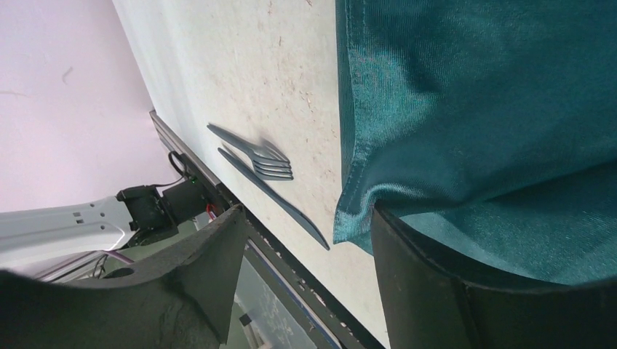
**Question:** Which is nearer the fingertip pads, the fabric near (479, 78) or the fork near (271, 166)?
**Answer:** The fabric.

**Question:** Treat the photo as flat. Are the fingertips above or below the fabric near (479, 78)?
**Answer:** Below.

